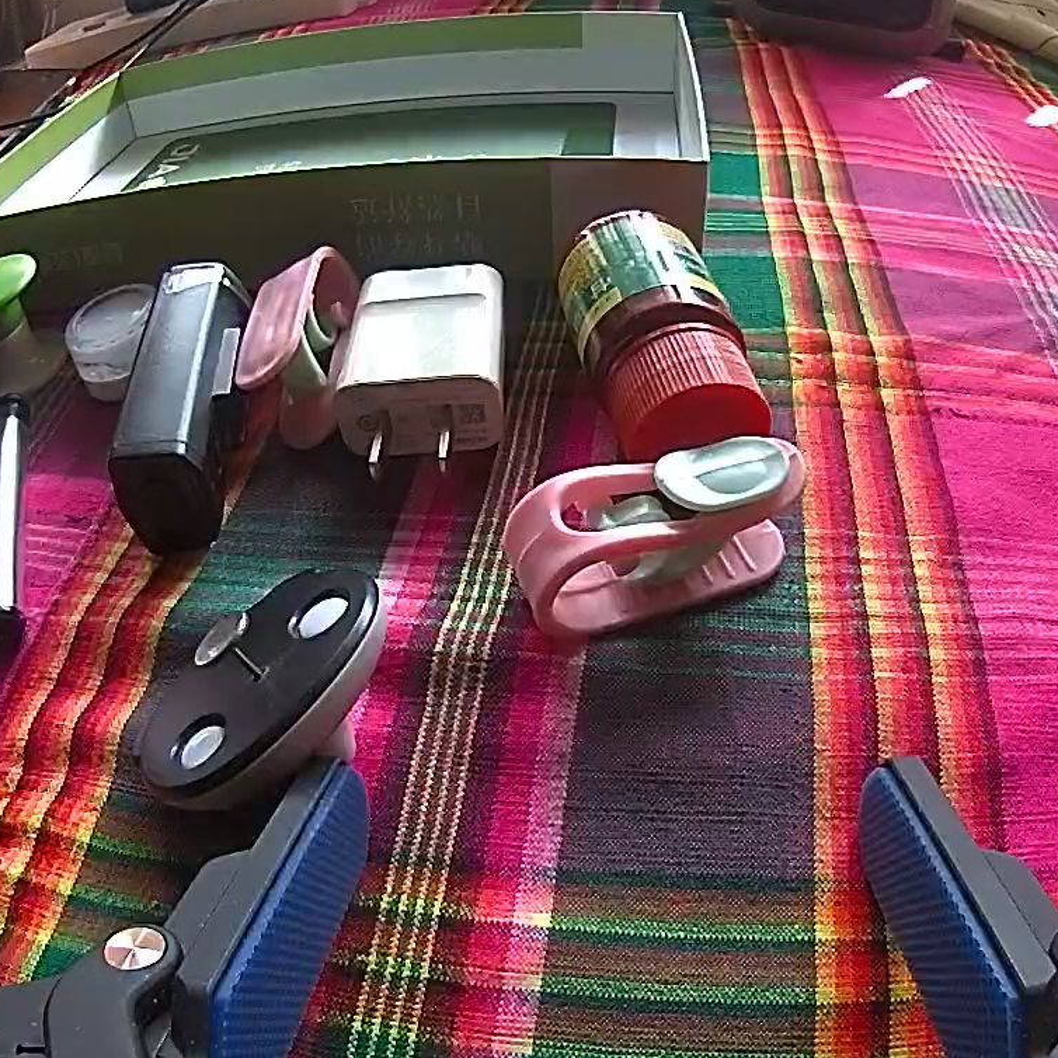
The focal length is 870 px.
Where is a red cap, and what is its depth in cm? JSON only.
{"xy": [685, 386], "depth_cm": 14.4}
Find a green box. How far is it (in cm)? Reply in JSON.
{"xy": [148, 152], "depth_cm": 29.7}
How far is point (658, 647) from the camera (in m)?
0.14
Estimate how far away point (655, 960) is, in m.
0.11
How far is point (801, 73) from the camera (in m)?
0.34
